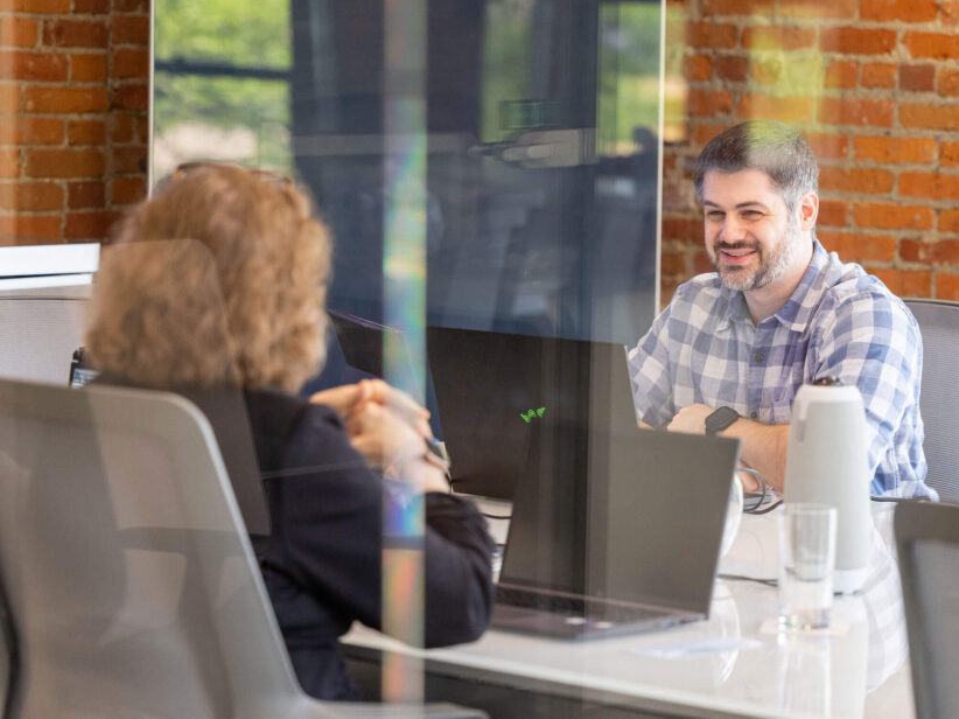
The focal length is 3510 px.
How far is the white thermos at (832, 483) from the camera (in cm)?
380.6
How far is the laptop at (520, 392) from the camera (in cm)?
383.0
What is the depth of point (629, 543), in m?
3.773
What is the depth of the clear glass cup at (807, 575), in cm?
371.7
